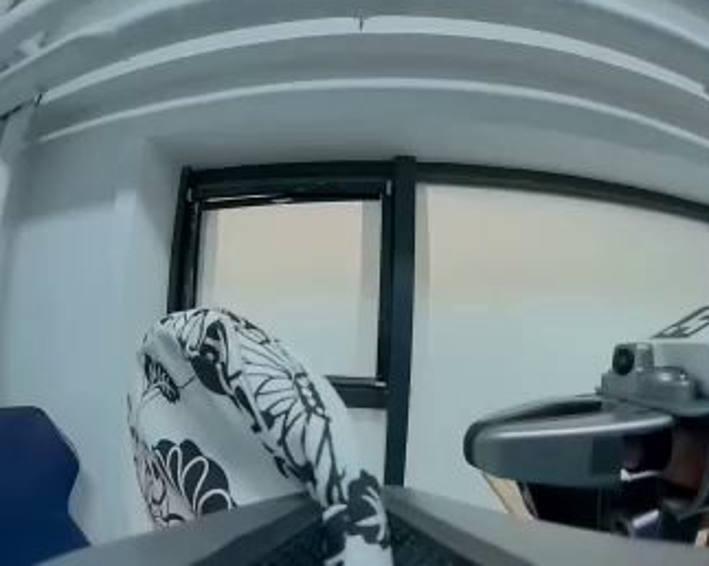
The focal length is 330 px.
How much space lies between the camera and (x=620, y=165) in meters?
1.115

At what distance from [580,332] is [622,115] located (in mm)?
854

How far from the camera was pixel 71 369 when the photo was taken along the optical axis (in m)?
0.990

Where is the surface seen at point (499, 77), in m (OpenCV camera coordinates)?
(0.497, -0.721, 1.022)

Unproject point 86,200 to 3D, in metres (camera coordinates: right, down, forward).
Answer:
(-1.052, -0.352, 1.094)

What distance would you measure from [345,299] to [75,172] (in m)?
1.268

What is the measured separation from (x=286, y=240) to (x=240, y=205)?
0.246 meters

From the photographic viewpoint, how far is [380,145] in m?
1.208

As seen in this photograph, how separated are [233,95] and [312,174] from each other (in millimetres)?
423

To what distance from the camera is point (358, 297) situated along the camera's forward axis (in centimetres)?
129.9

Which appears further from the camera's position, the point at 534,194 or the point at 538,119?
the point at 534,194

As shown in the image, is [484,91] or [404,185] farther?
[404,185]

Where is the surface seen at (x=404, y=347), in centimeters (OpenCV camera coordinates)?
(17.9, 22.6, 113.8)

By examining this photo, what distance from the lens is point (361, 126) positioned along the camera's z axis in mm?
1099

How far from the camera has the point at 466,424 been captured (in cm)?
112.4

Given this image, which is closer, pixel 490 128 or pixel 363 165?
pixel 490 128

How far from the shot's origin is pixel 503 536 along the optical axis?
0.209 feet

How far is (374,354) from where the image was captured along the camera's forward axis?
1263 mm

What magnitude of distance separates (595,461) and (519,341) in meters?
1.168

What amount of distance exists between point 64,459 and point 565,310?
1902 millimetres

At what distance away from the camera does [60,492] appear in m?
0.752
